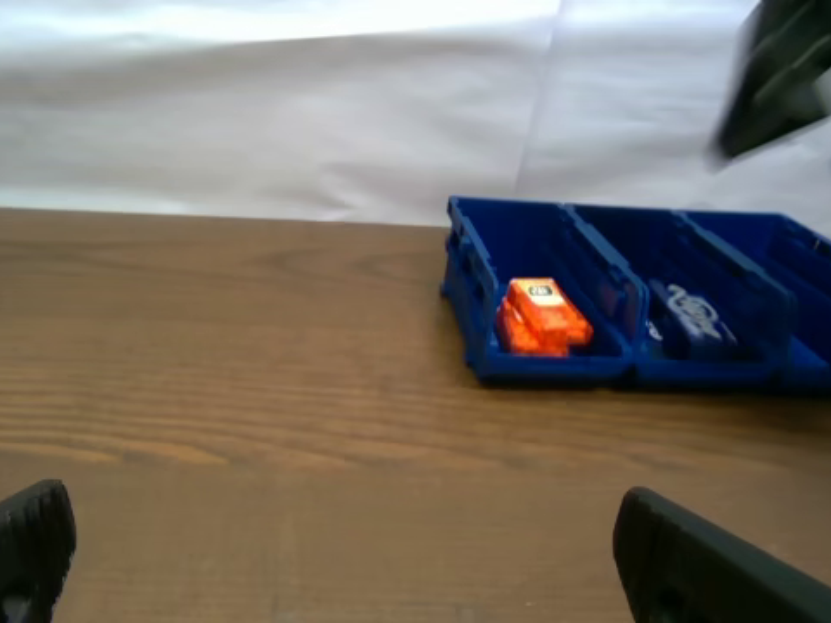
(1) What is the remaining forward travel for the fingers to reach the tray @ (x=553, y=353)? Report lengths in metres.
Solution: 0.267 metres or so.
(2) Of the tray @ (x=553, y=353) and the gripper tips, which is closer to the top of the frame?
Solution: The tray @ (x=553, y=353) is nearer the top of the frame than the gripper tips.
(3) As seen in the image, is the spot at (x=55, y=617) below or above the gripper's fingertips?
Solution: The spot at (x=55, y=617) appears below the gripper's fingertips in the image.
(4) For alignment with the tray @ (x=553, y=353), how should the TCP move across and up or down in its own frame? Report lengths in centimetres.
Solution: The gripper should go 13.3 centimetres to the right and 12.1 centimetres down.
